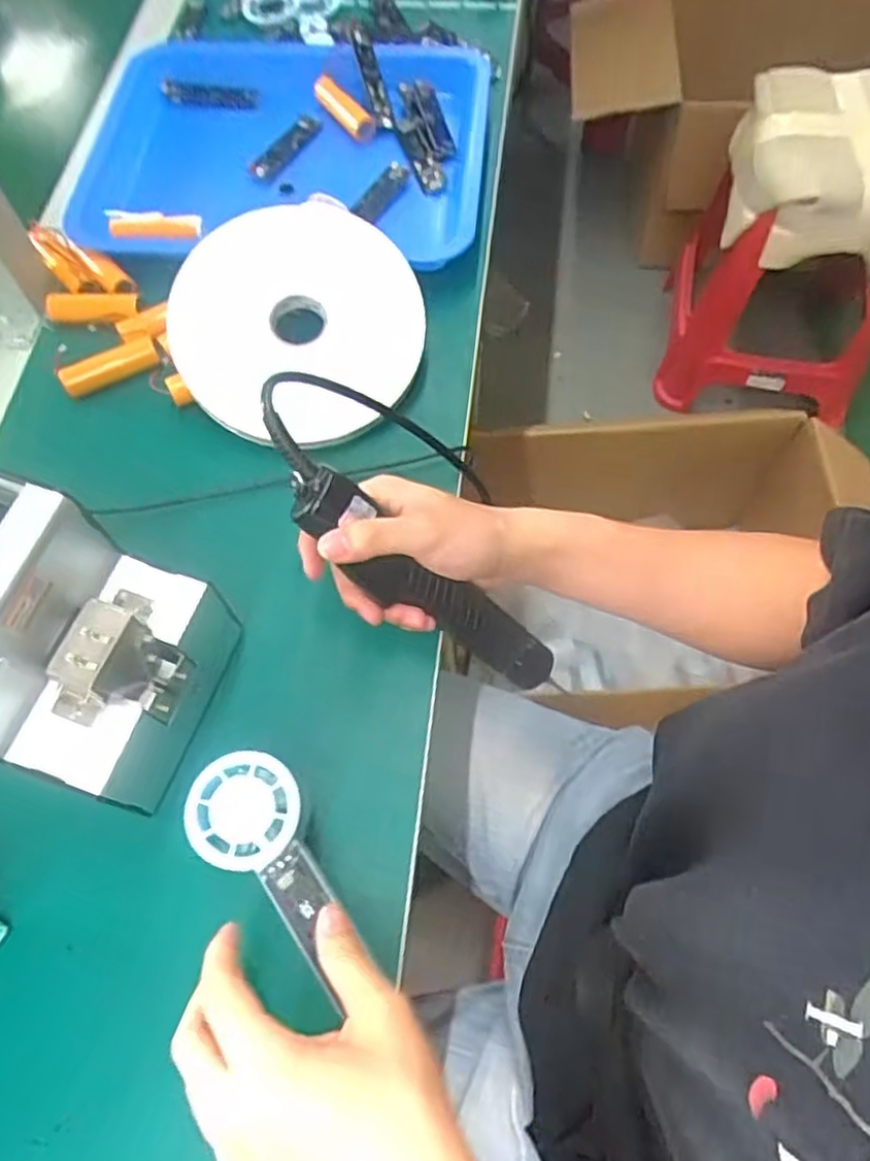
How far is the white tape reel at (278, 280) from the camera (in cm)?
53.3
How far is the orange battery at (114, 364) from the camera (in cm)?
56.0
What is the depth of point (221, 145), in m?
0.624
